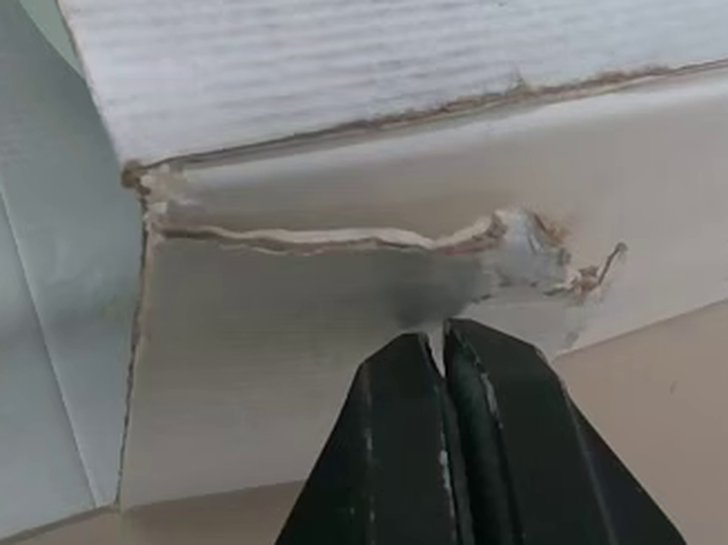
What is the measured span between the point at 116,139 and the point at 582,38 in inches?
1.82

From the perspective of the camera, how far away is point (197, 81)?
0.073 m

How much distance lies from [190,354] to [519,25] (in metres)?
0.047

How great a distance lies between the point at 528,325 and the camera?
11.3cm

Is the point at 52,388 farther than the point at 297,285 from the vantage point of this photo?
Yes

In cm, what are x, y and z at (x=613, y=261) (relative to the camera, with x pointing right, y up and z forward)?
(3.4, 0.1, 11.7)

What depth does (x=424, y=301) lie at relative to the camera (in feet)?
0.319

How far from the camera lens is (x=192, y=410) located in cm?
10.6

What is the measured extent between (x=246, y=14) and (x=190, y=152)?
0.057 ft

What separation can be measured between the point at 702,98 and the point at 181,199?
55 millimetres

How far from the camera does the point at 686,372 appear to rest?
6.88 inches

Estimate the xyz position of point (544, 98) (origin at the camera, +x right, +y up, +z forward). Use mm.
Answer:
(16, 16, 80)

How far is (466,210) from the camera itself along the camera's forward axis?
0.286ft

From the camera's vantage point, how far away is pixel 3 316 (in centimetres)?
14.2

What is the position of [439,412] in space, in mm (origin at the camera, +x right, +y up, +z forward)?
(7, -13, 77)

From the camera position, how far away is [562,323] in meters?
0.116

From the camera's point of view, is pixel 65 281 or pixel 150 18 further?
pixel 65 281

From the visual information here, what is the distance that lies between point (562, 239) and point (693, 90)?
0.078 feet

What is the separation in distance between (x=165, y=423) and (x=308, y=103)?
5.1 cm

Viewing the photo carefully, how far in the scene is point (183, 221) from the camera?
0.238ft
